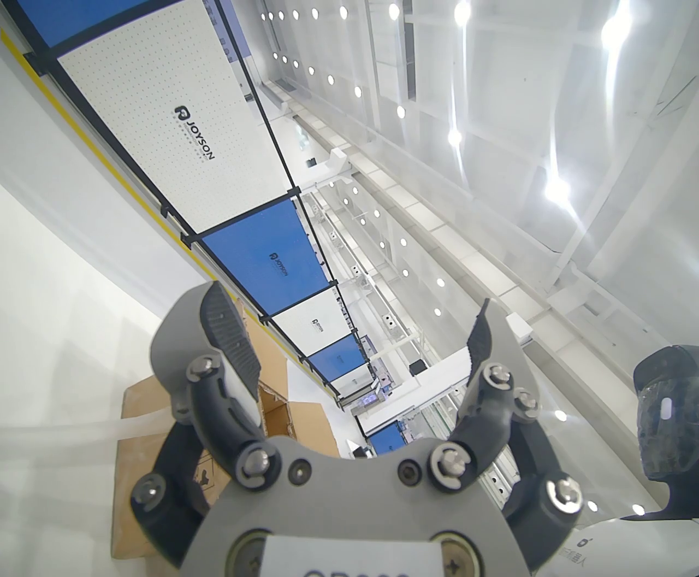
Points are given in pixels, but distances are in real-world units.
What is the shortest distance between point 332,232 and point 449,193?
340.7 cm

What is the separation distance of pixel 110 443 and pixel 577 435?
6444 millimetres

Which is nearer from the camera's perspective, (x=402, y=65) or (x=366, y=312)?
(x=402, y=65)

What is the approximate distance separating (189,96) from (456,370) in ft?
18.269

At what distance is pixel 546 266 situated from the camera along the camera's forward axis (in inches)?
168.08

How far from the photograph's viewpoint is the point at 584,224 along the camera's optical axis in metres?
3.340

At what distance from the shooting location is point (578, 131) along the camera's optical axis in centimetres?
290.0

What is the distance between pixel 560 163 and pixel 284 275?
381.4cm

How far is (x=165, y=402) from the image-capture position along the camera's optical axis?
37.6cm

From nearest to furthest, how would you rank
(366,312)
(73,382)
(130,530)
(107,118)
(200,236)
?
1. (130,530)
2. (73,382)
3. (107,118)
4. (200,236)
5. (366,312)

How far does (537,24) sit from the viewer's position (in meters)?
2.596

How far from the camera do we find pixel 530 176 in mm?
3789

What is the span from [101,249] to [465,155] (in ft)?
17.147

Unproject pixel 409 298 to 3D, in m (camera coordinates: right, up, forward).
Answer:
(1.491, -0.262, 7.160)

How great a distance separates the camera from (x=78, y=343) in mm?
371

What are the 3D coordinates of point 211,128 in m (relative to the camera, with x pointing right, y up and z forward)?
(-1.094, 1.216, 1.914)

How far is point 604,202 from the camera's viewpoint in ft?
9.879

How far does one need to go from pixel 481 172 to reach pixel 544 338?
310.1 centimetres

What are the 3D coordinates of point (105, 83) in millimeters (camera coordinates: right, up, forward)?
(-1612, 1315, 1515)

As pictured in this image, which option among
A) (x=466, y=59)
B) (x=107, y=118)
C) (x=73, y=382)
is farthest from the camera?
(x=466, y=59)

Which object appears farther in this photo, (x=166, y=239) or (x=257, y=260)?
(x=257, y=260)

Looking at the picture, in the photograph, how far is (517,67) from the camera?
307.7 cm

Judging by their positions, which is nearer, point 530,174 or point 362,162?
point 530,174
